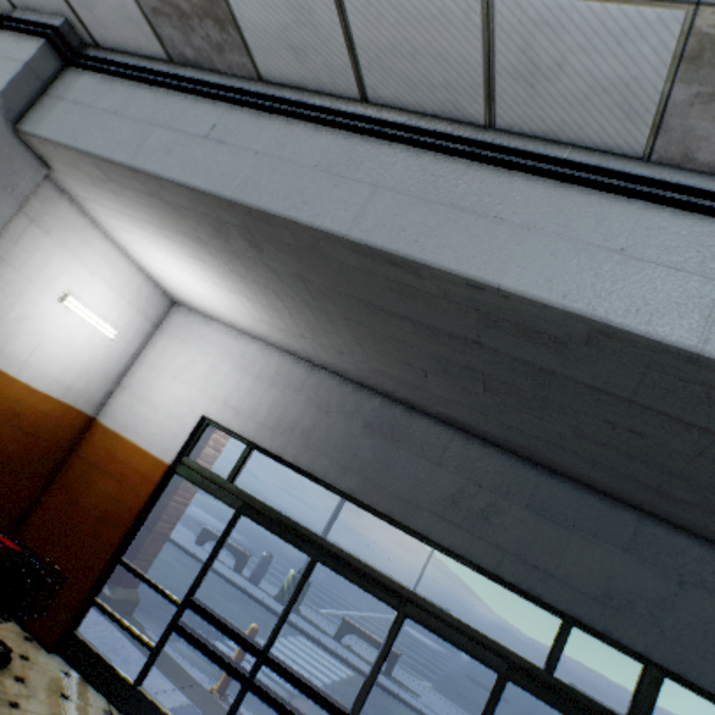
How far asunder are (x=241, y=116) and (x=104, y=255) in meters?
2.94

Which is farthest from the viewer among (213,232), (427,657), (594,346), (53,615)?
(427,657)

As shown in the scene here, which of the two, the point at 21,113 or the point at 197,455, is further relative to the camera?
the point at 197,455

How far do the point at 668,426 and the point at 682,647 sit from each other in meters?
2.44

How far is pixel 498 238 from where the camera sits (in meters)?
3.08

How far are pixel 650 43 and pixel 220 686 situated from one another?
794 centimetres

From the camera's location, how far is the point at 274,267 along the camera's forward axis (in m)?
4.34

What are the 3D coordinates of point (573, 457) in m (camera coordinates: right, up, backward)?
(1.78, -0.83, -4.72)

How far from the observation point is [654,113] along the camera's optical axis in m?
2.81

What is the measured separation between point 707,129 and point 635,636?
3.97 metres

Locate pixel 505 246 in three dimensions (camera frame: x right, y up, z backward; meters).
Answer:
(0.78, 0.59, -3.05)

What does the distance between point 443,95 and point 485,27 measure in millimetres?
547

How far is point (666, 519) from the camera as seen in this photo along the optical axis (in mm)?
4912

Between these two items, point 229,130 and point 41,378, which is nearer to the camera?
point 229,130

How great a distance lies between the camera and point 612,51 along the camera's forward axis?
8.69 ft

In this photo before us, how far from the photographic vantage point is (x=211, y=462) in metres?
8.73

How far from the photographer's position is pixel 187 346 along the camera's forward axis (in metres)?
6.97

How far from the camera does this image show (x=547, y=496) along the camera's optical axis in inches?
209

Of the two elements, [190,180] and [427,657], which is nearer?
[190,180]

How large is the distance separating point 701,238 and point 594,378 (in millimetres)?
911

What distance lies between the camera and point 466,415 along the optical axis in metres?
5.20

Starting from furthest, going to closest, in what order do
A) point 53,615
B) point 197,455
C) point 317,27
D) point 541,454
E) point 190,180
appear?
point 197,455 > point 53,615 > point 541,454 > point 190,180 > point 317,27

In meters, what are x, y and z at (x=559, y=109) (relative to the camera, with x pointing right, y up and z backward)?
(1.07, 1.32, -3.06)
